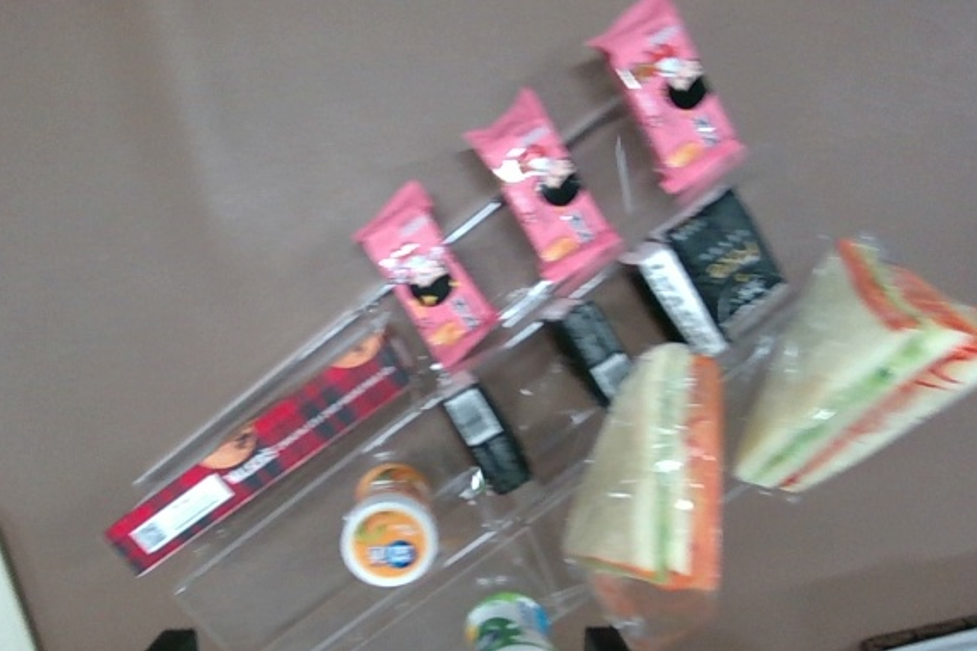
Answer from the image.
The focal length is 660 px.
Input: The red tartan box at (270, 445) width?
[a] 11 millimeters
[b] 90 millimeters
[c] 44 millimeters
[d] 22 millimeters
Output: c
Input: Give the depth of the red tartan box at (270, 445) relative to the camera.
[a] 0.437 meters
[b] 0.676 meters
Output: a
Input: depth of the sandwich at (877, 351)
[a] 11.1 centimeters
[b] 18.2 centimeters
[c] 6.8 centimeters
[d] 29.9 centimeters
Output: d
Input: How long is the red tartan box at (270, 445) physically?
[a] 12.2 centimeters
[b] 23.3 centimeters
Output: b
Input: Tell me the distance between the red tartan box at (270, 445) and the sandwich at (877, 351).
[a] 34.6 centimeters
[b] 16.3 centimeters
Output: a
